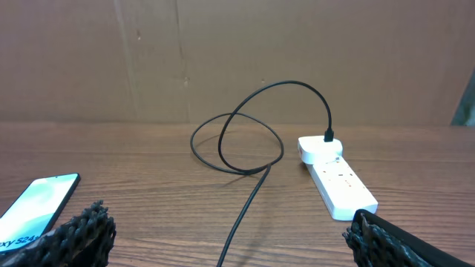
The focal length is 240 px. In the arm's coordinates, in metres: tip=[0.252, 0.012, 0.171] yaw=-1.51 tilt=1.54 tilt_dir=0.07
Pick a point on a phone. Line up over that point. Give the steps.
Phone: pixel (28, 219)
Spot straight below the gripper: below the picture
Gap right in the picture ~ -0.296 m
Gap up in the picture ~ 0.173 m
Picture right, in the arm's axes = (cos(yaw), sin(yaw)) = (cos(-1.51), sin(-1.51)) = (0.061, -0.998)
Picture up, in the arm's axes = (-sin(yaw), cos(yaw)) = (0.998, 0.061)
Move = gap right * picture right + gap up * picture up = -0.296 * (0.061, -0.998) + 0.173 * (0.998, 0.061) = (0.155, 0.306) m
Target = tip + move = (0.252, 0.012) + (0.155, 0.306) = (0.407, 0.318) m
Distance to move = sqrt(0.155**2 + 0.306**2) = 0.343 m
Already lined up (within 0.02 m)? 0.343 >= 0.02, so no
